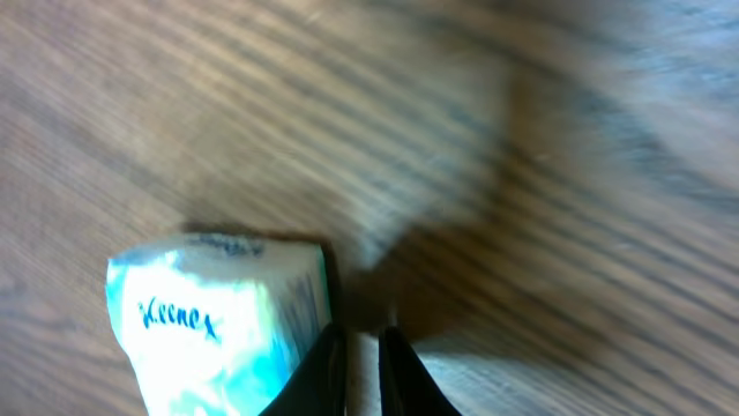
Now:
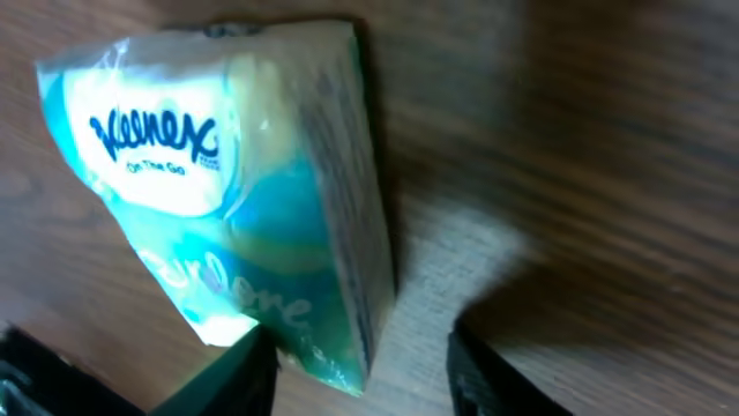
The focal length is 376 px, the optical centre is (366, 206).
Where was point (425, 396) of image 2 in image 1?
out of view
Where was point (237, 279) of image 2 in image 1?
out of view
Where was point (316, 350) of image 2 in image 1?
out of view
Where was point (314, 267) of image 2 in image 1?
out of view
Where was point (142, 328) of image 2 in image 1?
out of view
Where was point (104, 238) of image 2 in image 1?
[70, 343]
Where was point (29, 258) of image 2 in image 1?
out of view
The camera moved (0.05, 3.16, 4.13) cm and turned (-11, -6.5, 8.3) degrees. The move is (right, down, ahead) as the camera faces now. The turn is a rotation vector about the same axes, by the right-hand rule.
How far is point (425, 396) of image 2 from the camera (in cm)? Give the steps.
Same point in image 1: out of view, so can't triangulate
Estimated depth ≈ 11.7 cm
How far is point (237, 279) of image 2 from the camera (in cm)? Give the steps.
Same point in image 1: out of view, so can't triangulate
Estimated depth ≈ 7.3 cm
